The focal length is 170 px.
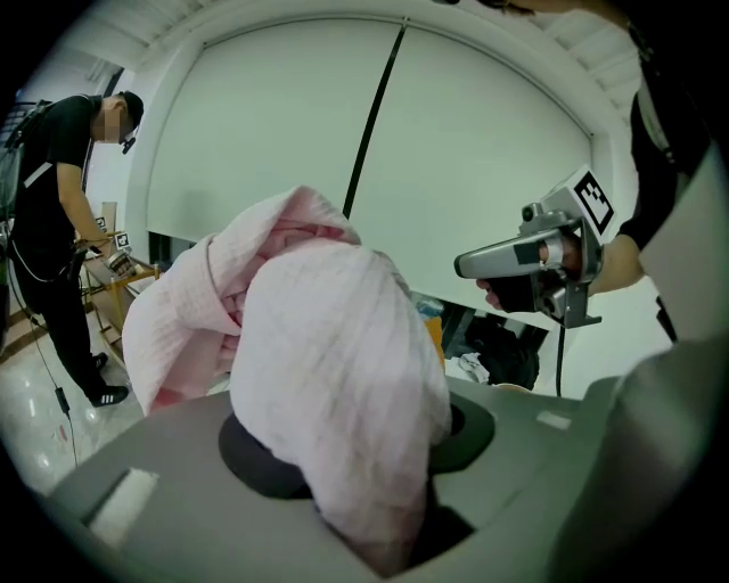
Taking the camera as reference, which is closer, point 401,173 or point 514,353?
point 401,173

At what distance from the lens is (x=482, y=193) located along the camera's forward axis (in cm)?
72.9

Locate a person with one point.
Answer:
(58, 228)

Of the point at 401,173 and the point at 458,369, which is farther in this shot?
the point at 458,369

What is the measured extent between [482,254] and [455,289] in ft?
2.803

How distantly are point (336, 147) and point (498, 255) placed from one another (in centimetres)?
90.3

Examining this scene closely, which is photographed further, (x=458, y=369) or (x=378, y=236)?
(x=458, y=369)

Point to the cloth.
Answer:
(329, 364)

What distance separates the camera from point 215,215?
0.790 meters

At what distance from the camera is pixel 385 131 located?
660 millimetres

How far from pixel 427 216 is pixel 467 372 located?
100.0cm

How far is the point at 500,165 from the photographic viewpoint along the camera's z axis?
2.203 feet

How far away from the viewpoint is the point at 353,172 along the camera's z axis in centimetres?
72.4

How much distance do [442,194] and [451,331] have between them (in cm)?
84.4

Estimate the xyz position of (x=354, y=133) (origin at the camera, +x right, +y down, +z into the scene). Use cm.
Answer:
(-4.7, -76.0, 66.1)

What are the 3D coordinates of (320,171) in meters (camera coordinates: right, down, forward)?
(-0.212, -0.579, 0.723)

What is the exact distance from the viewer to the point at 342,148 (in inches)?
27.01

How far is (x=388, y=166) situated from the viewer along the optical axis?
0.719m

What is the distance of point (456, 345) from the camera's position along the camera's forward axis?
1059 millimetres
